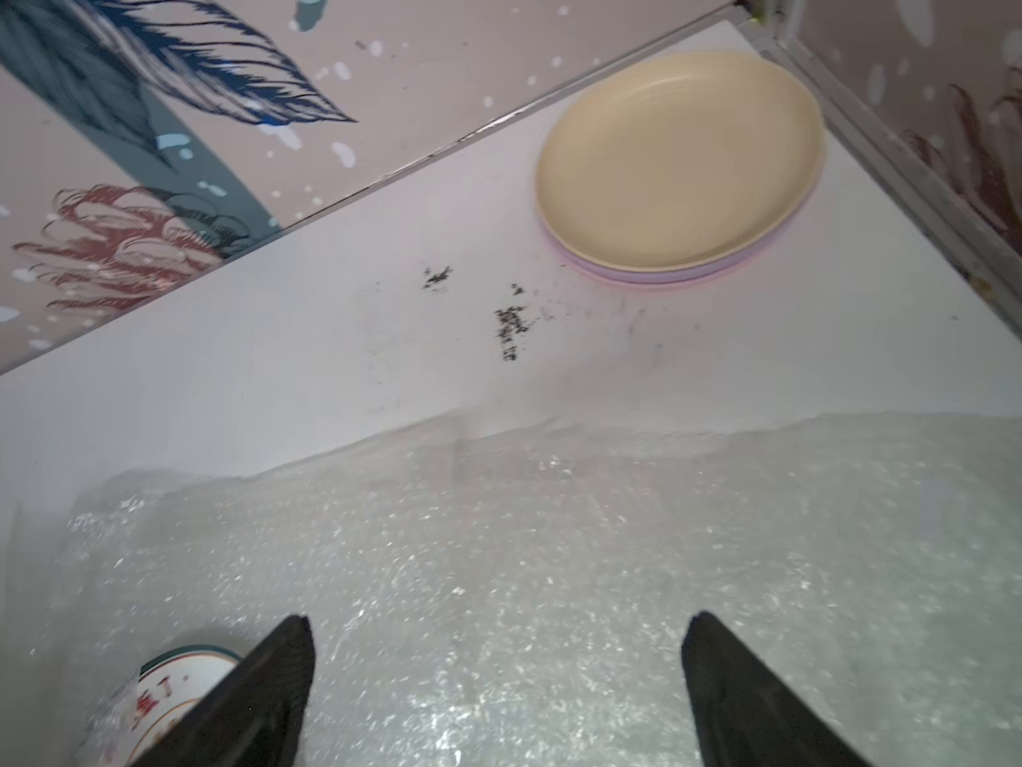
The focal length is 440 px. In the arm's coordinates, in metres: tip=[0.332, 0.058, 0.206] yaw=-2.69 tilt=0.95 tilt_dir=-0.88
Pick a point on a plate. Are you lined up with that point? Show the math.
Plate: pixel (680, 161)
Spot straight below the gripper: (604, 622)
Error right in the picture ≈ 0.089 m
Error up in the picture ≈ 0.298 m
Picture right, in the arm's axes = (cos(yaw), sin(yaw)) = (cos(-2.69), sin(-2.69)) = (-0.900, -0.436)
Picture up, in the arm's axes = (-sin(yaw), cos(yaw)) = (0.436, -0.900)
Move = error right × picture right + error up × picture up = 0.089 × (-0.900, -0.436) + 0.298 × (0.436, -0.900) = (0.050, -0.307) m
New position = tip + move = (0.332, 0.058) + (0.050, -0.307) = (0.382, -0.249) m
Distance to move = √(0.050² + (-0.307)²) = 0.311 m
Lined up (within 0.02 m)? 0.311 ≥ 0.02, so no
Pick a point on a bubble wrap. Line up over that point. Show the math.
Bubble wrap: pixel (905, 551)
Spot straight below the gripper: (604, 622)
Error right in the picture ≈ 0.159 m
Error up in the picture ≈ 0.033 m
Picture right, in the arm's axes = (cos(yaw), sin(yaw)) = (cos(-2.69), sin(-2.69)) = (-0.900, -0.436)
Picture up, in the arm's axes = (-sin(yaw), cos(yaw)) = (0.436, -0.900)
Move = error right × picture right + error up × picture up = 0.159 × (-0.900, -0.436) + 0.033 × (0.436, -0.900) = (-0.129, -0.099) m
New position = tip + move = (0.332, 0.058) + (-0.129, -0.099) = (0.203, -0.041) m
Distance to move = √((-0.129)² + (-0.099)²) = 0.163 m
Lined up before the move (within 0.02 m)? 0.163 ≥ 0.02, so no
